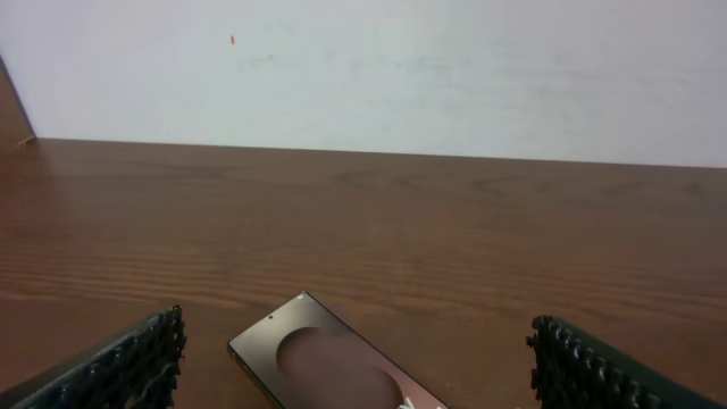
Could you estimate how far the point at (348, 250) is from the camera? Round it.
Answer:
Approx. 39 centimetres
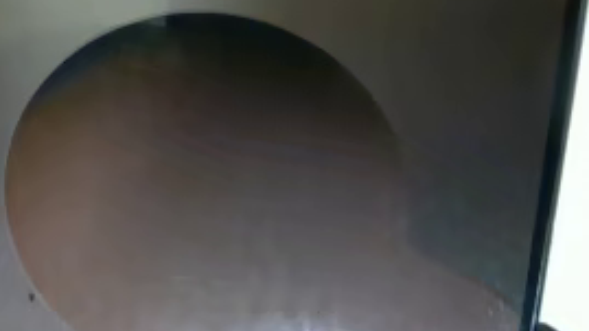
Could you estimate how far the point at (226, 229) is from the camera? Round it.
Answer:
Approx. 8 centimetres
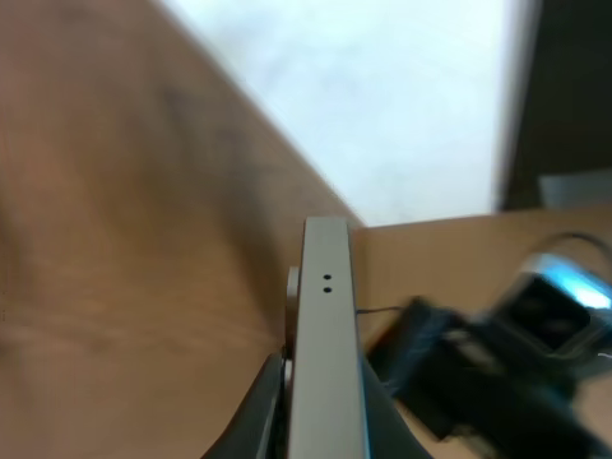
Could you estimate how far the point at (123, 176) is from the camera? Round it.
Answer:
Approx. 37 centimetres
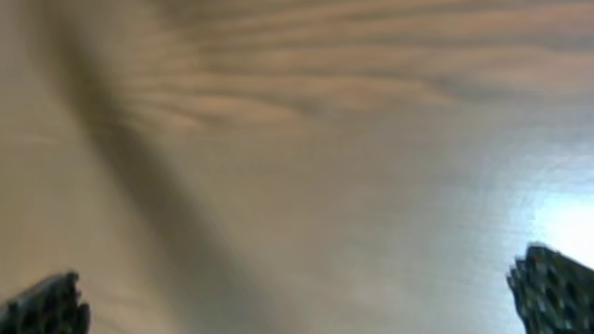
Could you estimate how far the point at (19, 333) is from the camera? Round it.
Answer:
Approx. 8 centimetres
